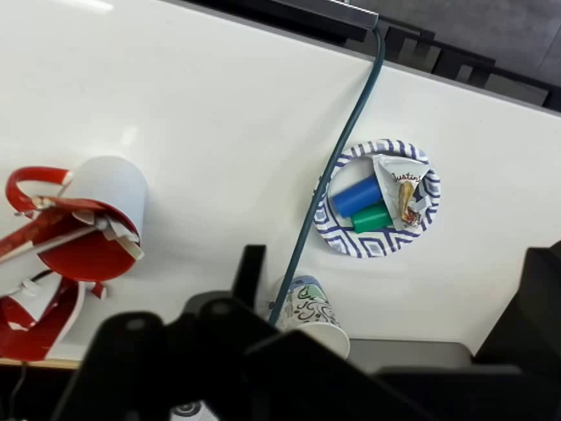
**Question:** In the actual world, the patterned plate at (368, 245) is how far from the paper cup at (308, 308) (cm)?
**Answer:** 10.8 centimetres.

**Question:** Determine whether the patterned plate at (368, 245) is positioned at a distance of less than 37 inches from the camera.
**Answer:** Yes.

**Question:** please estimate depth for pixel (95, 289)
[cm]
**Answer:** 56.3 centimetres.

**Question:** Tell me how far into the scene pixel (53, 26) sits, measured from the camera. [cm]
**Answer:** 44.5 centimetres.

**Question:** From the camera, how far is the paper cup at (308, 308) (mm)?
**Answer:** 537 millimetres.

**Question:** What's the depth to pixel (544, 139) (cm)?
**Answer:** 55.6 centimetres.

